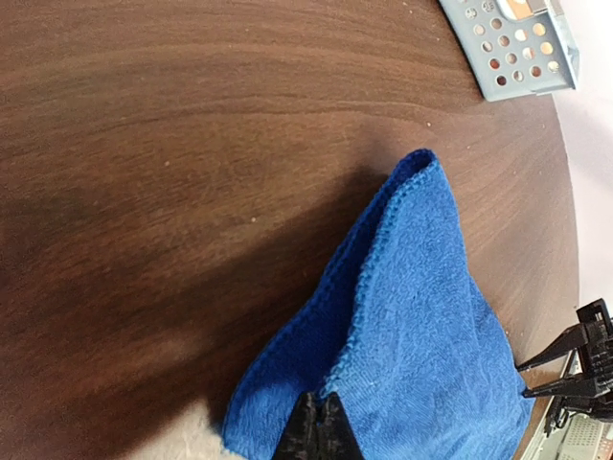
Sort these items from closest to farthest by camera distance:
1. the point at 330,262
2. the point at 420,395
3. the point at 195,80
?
1. the point at 195,80
2. the point at 330,262
3. the point at 420,395

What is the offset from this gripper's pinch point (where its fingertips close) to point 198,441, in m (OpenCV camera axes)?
(-0.043, 0.019, 0.002)

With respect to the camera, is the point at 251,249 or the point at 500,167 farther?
the point at 500,167

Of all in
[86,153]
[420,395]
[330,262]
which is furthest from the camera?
[420,395]

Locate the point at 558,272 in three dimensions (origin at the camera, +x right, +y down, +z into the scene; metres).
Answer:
(0.353, 0.047, 0.373)

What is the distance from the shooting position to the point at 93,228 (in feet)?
0.26

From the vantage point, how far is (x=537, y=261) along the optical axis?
0.992 ft

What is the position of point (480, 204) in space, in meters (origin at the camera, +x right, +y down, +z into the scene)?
(0.120, -0.025, 0.212)

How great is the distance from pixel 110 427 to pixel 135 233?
6.5 cm

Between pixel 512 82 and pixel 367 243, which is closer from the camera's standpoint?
pixel 367 243

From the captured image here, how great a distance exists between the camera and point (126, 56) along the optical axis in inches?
3.29

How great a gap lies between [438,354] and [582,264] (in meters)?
0.60

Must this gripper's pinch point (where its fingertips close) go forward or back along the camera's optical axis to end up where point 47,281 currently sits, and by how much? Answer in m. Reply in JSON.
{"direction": "back", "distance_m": 0.022}

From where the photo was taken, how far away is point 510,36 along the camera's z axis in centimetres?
17.6

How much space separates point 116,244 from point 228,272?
3.8 cm

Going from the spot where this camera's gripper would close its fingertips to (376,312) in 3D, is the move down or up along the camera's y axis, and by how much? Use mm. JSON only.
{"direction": "up", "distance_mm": 24}

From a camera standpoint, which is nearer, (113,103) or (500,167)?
(113,103)

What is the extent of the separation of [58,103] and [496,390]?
0.30 m

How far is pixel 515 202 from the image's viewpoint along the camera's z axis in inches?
10.24

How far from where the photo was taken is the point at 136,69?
0.283 feet

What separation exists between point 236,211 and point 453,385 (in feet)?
0.51

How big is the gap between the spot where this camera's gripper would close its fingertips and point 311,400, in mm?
10

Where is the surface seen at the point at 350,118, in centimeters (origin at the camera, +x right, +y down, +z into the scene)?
(1.6, -5.5, 14.0)

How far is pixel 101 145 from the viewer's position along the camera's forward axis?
0.267 feet

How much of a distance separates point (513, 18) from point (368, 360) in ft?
0.81

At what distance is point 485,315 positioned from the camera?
193mm

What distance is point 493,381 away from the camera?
197 mm
